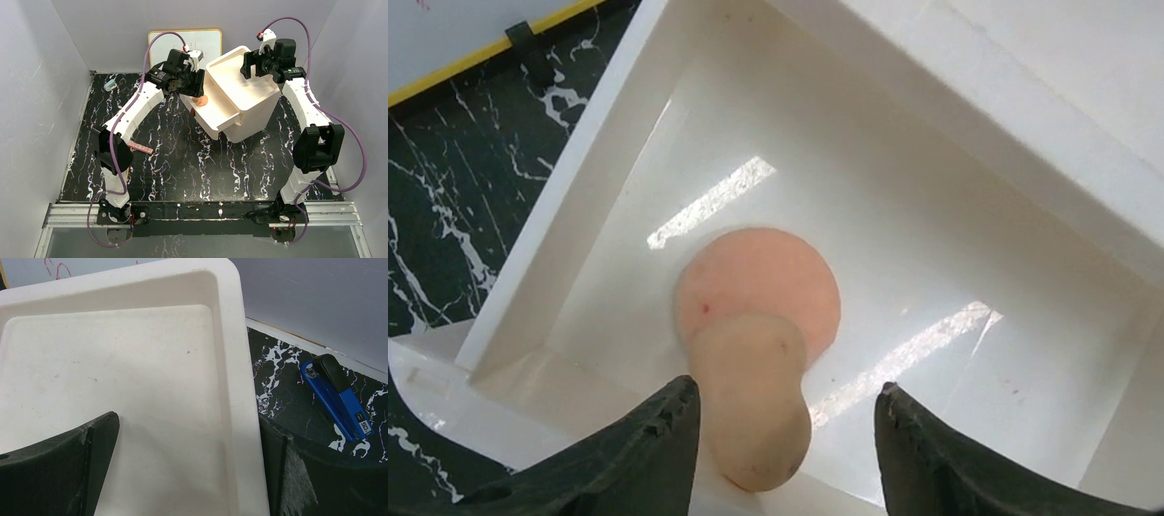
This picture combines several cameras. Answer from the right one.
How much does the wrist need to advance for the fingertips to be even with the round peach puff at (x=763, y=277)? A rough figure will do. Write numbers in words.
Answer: Fifty-eight millimetres.
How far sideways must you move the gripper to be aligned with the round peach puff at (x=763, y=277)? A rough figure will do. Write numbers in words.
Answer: Left by nine millimetres.
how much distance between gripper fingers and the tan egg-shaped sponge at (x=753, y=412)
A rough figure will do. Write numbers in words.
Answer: Twenty-one millimetres.
